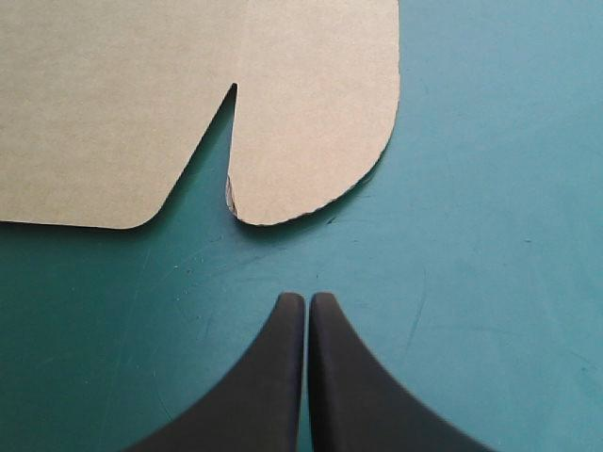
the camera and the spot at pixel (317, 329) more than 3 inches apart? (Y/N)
Y
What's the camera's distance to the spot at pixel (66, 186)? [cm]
It's 22.8 centimeters away.
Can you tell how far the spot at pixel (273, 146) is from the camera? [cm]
It's 22.3 centimeters away.
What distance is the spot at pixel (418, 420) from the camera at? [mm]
It's about 67 millimeters away.
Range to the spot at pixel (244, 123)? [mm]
Around 231 millimeters.
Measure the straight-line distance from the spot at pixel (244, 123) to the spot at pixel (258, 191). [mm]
Just about 39 millimeters.
